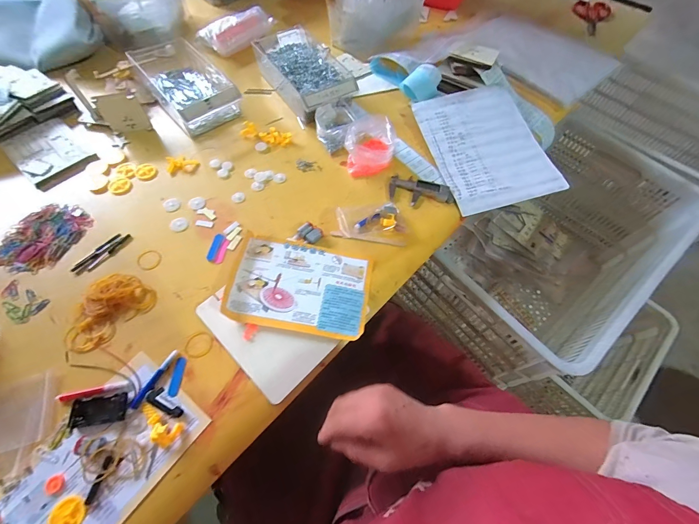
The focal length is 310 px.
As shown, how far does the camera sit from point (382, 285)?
480mm

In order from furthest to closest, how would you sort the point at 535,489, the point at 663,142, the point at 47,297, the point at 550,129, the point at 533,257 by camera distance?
the point at 663,142, the point at 533,257, the point at 550,129, the point at 47,297, the point at 535,489

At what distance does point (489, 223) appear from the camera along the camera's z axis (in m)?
0.96

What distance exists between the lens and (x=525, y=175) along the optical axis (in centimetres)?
58.0

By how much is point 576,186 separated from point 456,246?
404 millimetres

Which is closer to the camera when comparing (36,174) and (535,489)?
(535,489)

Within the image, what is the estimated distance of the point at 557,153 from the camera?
3.155ft

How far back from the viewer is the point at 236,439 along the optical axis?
0.38 m

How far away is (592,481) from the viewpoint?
22.8cm

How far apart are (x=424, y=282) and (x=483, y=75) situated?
458 millimetres

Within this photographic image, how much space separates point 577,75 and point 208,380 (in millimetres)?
1006

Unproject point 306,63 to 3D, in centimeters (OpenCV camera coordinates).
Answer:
(-9.4, -43.2, 67.8)

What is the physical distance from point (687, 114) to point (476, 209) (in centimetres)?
103.1

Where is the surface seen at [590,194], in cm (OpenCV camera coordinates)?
(73.2, -20.6, 94.8)

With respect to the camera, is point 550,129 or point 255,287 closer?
point 255,287

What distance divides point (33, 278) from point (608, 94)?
1.66 m

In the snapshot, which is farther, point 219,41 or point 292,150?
point 219,41

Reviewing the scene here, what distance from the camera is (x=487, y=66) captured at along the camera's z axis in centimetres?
65.2

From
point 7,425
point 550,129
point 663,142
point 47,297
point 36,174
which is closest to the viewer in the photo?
point 7,425

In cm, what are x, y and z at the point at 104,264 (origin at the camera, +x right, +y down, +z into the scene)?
(-37.7, 0.3, 48.1)

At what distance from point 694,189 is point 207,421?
1.11 meters

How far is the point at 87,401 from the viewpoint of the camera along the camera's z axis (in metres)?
0.38

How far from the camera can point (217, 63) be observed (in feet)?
2.44
